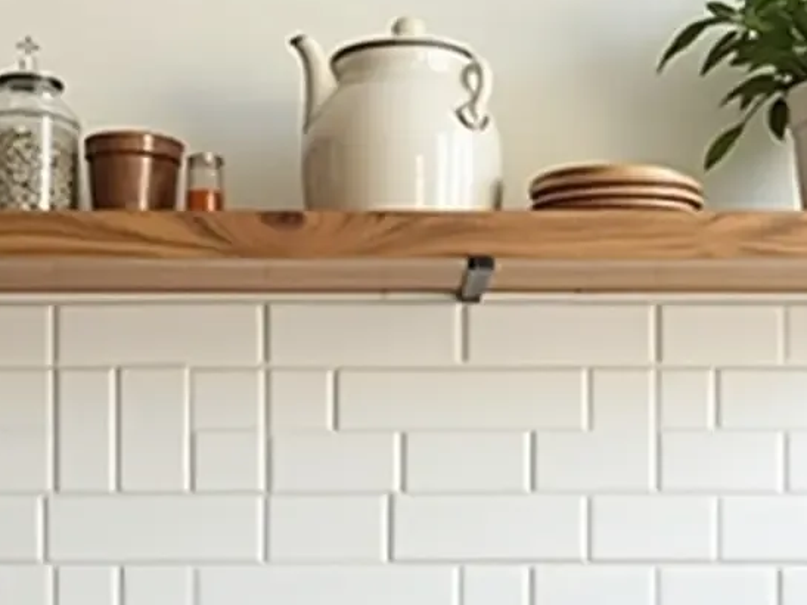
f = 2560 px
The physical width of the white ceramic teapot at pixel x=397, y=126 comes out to 0.2 metres.
